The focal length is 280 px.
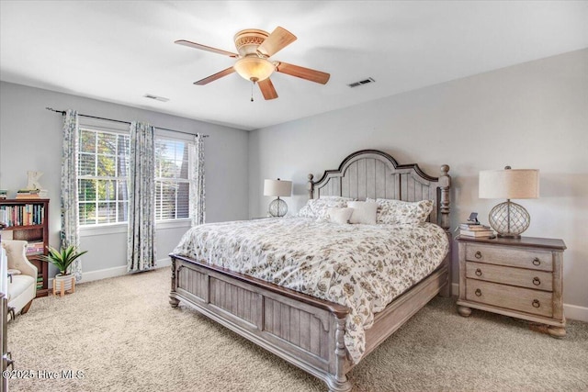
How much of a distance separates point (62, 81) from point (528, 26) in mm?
4787

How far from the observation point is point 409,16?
2.17 meters

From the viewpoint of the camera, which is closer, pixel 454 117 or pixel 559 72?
pixel 559 72

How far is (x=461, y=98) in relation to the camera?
11.0 feet

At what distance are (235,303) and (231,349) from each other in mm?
339

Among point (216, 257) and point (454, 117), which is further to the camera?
point (454, 117)

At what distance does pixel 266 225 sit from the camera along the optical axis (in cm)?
319

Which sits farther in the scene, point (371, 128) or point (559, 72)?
point (371, 128)

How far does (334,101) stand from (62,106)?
3.71 meters

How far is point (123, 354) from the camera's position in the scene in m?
2.16

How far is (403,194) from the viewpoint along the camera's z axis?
3.71 m

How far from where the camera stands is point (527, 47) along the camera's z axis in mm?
2641

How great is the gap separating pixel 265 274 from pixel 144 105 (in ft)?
11.7

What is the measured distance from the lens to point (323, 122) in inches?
188

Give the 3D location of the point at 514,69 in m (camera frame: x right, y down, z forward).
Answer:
(2.35, -1.35, 3.02)

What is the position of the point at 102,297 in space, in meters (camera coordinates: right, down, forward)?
(-2.25, 1.20, 3.33)

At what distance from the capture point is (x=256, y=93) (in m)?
3.79

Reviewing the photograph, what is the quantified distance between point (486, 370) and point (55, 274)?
4650 mm

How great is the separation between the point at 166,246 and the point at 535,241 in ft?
16.1

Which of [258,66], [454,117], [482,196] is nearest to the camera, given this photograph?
[258,66]

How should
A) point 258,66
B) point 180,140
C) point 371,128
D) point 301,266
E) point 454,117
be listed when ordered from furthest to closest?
1. point 180,140
2. point 371,128
3. point 454,117
4. point 258,66
5. point 301,266

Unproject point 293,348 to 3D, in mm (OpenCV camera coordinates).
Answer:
(-3, 1019, 1893)

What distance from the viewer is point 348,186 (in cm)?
427
